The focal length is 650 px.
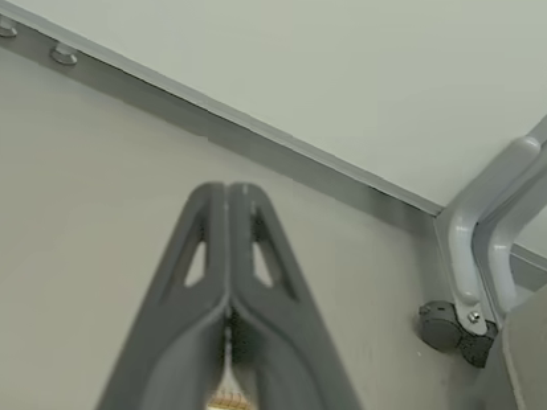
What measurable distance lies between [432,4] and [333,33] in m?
0.116

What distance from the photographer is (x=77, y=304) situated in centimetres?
63.6

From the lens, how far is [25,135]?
0.743 meters

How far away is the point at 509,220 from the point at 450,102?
0.210 meters

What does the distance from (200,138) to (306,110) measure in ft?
0.522

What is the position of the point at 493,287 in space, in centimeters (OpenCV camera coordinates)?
(29.5, 10.9, 91.0)

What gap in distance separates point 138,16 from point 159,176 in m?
0.200

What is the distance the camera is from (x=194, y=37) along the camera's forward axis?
786 mm

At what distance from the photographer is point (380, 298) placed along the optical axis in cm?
88.2

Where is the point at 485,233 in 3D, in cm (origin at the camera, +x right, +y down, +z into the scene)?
(30.1, 3.8, 96.1)

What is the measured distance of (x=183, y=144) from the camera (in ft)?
2.892

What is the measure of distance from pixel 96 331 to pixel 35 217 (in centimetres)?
14.5

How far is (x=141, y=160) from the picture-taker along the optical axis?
0.814 metres

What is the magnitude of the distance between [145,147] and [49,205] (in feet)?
0.588

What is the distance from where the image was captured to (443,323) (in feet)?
2.794

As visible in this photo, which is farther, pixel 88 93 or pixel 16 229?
pixel 88 93

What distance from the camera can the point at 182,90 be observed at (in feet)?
2.751

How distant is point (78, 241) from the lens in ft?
2.249

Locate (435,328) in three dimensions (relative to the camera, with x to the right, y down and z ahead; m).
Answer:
(0.205, 0.156, 0.858)
